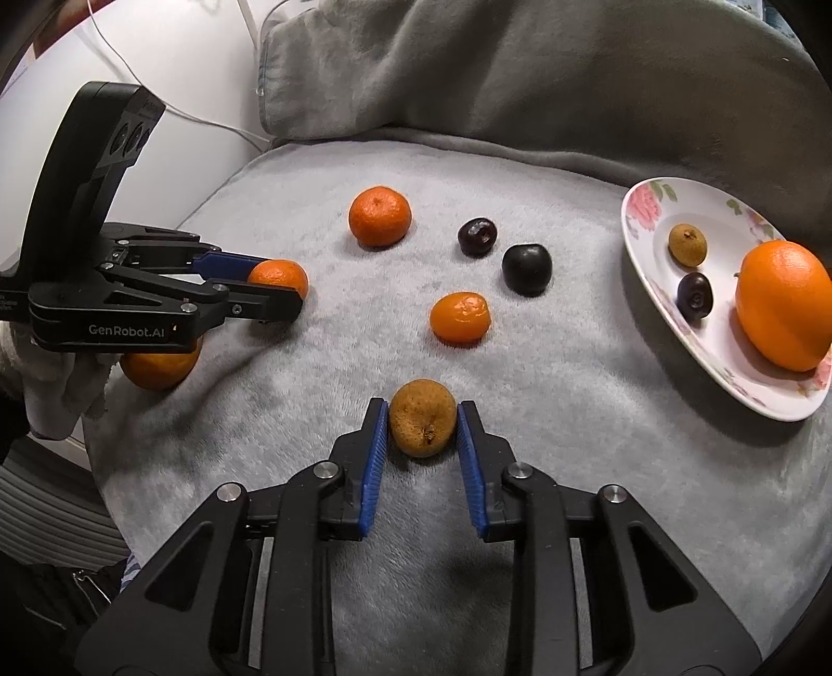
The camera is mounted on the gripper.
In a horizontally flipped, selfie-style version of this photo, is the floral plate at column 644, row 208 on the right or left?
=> left
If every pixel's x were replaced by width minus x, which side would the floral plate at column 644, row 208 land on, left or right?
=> left
